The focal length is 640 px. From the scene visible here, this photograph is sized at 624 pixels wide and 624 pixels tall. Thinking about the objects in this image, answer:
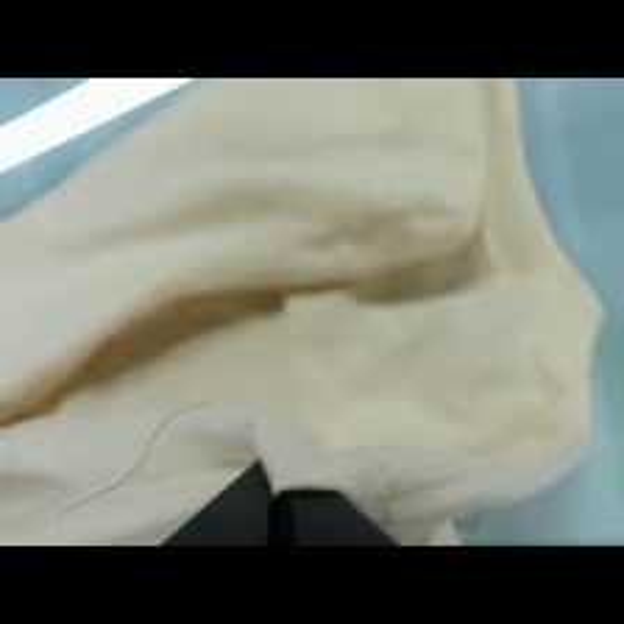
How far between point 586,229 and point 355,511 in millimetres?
177

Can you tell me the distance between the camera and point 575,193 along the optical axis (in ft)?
0.861

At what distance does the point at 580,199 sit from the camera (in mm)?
262

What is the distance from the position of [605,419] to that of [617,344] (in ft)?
0.098

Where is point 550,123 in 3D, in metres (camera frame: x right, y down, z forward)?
(0.116, -0.093, 0.267)

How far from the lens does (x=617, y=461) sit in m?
0.250

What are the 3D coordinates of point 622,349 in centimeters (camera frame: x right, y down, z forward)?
(13.8, 0.1, 25.1)

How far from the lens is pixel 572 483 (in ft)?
0.838

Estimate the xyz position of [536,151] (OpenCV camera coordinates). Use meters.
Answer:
(0.111, -0.082, 0.268)

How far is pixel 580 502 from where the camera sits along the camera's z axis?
25.4 cm

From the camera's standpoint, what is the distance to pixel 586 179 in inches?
10.26

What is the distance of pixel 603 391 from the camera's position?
25.4cm

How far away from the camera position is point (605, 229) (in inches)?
10.12

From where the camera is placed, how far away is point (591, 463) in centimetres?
25.4
